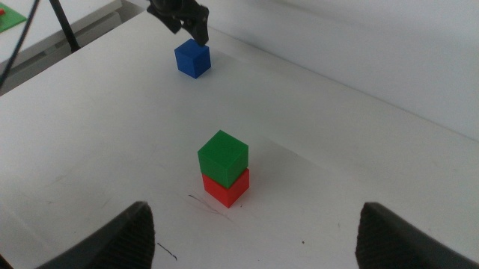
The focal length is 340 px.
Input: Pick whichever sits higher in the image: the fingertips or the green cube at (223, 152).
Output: In the image, the green cube at (223, 152) appears higher than the fingertips.
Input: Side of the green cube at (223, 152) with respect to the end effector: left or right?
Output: Easy: left.
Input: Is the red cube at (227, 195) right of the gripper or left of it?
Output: The red cube at (227, 195)? left.
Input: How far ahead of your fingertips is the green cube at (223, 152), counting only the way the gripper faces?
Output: 12.3 inches more.
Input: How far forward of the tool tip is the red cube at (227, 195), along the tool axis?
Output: 12.8 inches.
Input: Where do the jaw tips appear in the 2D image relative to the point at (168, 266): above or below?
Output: In the 2D image, the jaw tips are above the point at (168, 266).
